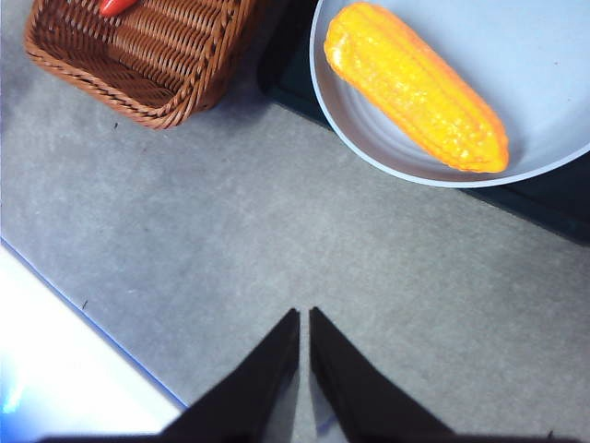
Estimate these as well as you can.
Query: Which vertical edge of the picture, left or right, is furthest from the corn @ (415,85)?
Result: Left.
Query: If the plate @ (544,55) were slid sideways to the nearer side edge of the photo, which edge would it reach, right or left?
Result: Right.
